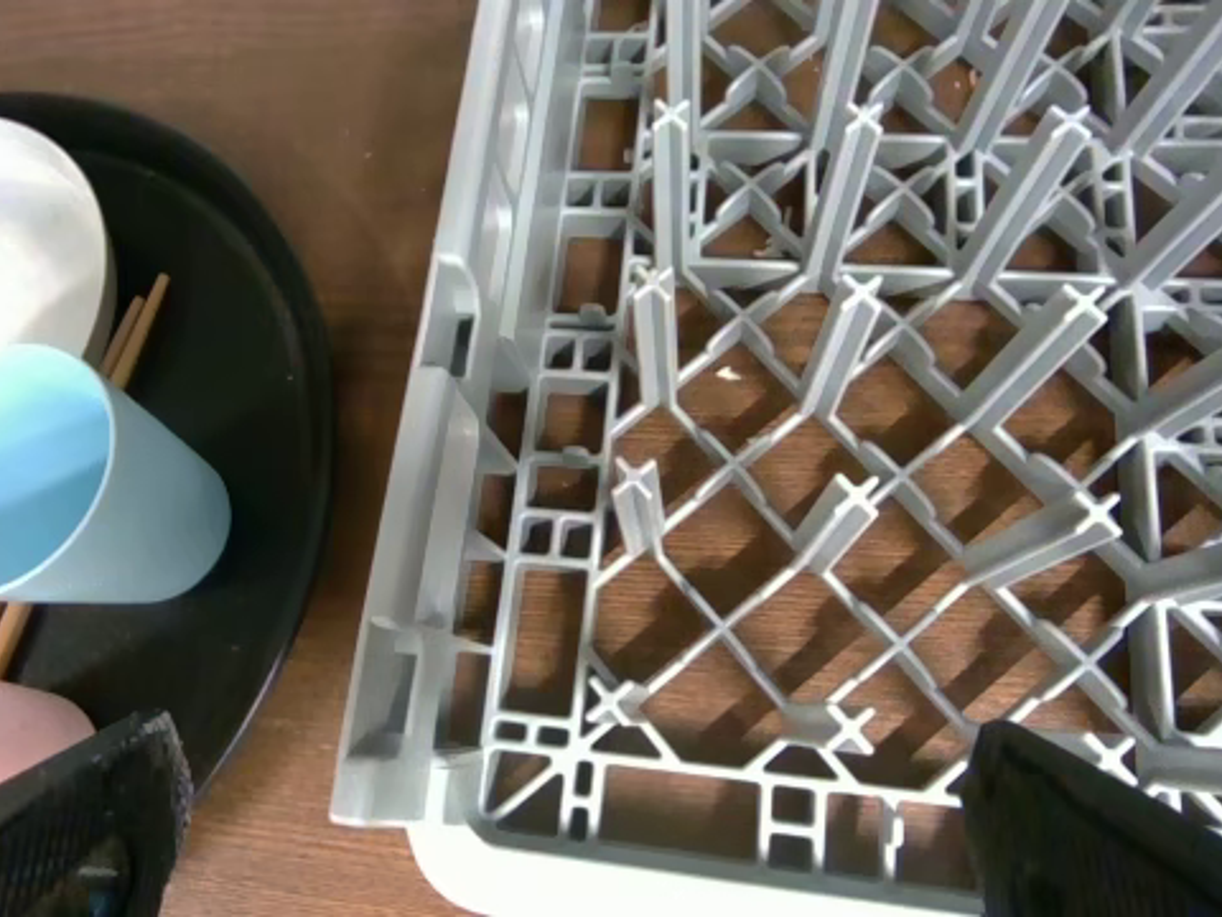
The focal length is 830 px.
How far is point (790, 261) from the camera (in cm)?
30.9
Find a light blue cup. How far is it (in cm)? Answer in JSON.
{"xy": [49, 500], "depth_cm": 28.4}
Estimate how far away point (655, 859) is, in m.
0.25
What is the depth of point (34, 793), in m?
0.07
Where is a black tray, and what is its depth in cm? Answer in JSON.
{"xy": [184, 658], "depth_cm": 29.9}
